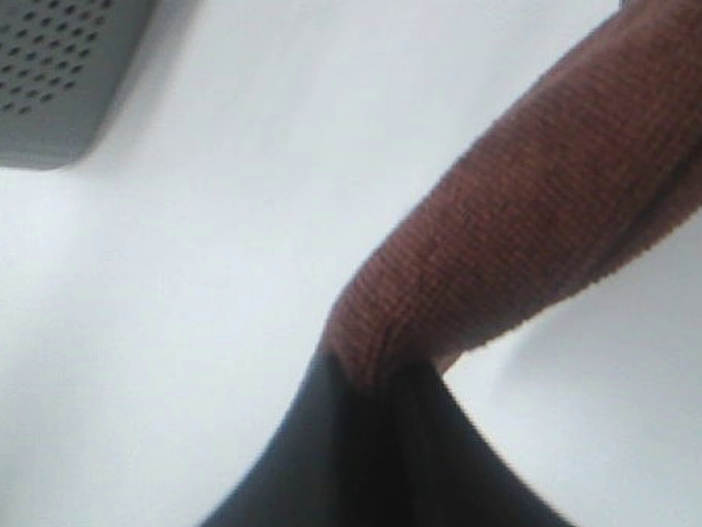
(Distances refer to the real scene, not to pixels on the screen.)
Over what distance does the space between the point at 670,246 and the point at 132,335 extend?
0.307 meters

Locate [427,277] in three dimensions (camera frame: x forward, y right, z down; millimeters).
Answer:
(106, 11, 2)

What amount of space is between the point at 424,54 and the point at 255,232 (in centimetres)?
13.2

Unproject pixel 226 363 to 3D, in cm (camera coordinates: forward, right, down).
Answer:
(42.7, -6.8, 5.4)

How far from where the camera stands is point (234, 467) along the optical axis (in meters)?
0.423

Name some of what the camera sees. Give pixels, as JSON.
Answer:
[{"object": "towel", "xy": [607, 175]}]

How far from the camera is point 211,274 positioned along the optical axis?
434 mm

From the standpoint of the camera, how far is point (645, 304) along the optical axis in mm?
308

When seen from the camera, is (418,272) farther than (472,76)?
No

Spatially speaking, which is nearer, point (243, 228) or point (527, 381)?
point (527, 381)

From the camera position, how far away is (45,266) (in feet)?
1.671

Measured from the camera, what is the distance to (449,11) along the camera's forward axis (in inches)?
14.02

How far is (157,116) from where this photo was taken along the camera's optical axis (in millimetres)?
461

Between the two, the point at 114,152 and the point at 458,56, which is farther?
the point at 114,152

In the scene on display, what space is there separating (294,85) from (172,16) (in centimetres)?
10.6

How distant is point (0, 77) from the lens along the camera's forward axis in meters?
0.413

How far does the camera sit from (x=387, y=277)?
10.9 centimetres

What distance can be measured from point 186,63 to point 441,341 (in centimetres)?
38.1
